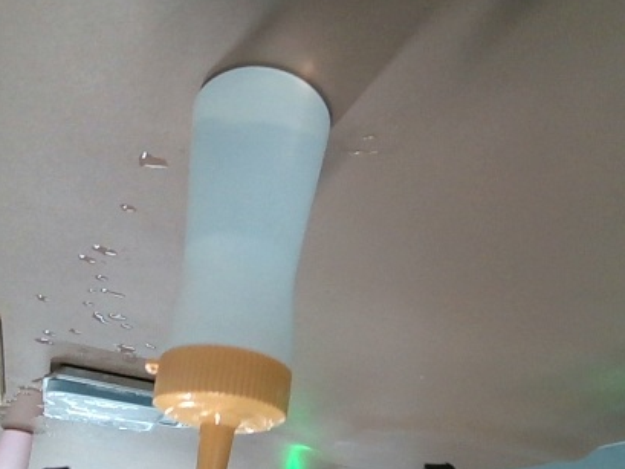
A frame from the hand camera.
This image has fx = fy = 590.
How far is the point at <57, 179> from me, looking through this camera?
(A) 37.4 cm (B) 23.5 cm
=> (A) 37.4 cm
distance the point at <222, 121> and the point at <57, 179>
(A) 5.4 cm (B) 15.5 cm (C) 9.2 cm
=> (B) 15.5 cm
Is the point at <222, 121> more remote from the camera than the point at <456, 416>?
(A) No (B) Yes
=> (A) No
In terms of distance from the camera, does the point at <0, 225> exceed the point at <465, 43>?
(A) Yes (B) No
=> (A) Yes
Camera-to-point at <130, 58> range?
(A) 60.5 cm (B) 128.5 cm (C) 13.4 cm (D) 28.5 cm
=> (D) 28.5 cm
